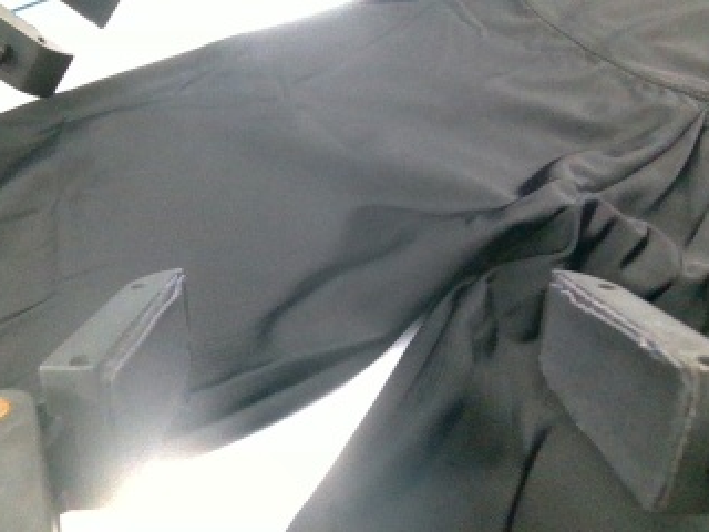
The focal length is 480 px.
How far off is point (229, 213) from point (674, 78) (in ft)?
0.73

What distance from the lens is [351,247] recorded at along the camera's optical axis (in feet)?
0.58

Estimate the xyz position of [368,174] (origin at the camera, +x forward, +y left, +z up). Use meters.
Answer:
(0.202, -0.006, 0.038)

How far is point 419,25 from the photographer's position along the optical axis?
0.28 m

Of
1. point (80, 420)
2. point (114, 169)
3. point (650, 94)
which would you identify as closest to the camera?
point (80, 420)

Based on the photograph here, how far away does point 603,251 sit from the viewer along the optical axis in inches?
6.62

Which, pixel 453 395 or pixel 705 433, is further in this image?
pixel 453 395

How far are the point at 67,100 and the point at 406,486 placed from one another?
23.7 cm

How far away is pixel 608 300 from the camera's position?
86mm

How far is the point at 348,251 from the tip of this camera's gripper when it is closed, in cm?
6.6

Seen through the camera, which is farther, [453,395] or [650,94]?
[650,94]

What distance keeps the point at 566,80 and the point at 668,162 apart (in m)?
0.07

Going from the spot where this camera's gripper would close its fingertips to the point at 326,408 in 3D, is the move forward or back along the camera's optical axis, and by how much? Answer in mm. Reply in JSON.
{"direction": "forward", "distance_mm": 29}

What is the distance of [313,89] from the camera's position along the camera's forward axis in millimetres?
239

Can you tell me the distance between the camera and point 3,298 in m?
0.16

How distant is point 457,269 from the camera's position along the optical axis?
0.566ft

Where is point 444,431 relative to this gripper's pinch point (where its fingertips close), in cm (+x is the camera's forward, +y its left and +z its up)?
(2.6, -2.4, -4.0)

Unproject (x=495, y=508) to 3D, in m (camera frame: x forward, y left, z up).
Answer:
(0.127, -0.036, -0.063)

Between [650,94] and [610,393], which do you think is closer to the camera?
[610,393]

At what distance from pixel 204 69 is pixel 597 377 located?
23.9cm

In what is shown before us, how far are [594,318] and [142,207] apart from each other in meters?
0.17

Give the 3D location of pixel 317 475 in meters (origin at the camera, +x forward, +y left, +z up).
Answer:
(0.130, 0.010, -0.057)

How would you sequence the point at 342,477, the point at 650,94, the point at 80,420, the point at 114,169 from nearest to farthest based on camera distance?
the point at 80,420
the point at 342,477
the point at 114,169
the point at 650,94

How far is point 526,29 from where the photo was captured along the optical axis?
0.27 meters

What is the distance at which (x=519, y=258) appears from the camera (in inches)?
6.53

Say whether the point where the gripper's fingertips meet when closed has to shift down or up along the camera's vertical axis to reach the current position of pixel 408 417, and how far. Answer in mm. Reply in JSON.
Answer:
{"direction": "down", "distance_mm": 37}

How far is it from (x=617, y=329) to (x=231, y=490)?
0.335ft
